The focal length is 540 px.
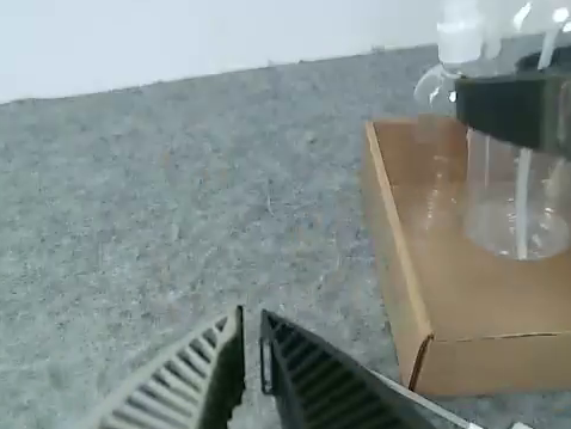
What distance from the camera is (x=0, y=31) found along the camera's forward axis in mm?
513

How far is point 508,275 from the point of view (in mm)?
326

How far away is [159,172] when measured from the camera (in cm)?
42.4

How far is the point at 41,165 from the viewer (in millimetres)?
439

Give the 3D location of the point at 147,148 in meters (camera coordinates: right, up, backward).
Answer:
(-0.112, 0.053, -0.445)

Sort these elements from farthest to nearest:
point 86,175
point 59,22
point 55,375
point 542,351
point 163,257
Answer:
1. point 59,22
2. point 86,175
3. point 163,257
4. point 55,375
5. point 542,351

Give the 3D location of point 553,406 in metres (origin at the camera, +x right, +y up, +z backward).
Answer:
(0.132, -0.095, -0.260)

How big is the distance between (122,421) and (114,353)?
0.237 m

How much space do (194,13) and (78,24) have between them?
108mm

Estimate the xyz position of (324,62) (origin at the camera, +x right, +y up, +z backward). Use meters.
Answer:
(0.038, 0.148, -0.531)

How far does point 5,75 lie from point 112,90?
0.099 metres

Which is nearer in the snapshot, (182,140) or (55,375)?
(55,375)

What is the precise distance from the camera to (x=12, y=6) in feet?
1.650

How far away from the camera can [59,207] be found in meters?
0.401

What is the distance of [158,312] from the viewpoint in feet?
1.085

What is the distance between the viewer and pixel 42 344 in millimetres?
317

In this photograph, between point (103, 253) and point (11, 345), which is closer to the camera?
point (11, 345)

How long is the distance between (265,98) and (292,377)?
16.14 inches

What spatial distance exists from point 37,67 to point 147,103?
132 mm

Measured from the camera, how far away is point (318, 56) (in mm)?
582

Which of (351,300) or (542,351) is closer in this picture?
(542,351)

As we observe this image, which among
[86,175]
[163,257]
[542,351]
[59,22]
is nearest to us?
[542,351]

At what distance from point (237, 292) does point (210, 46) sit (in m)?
0.312
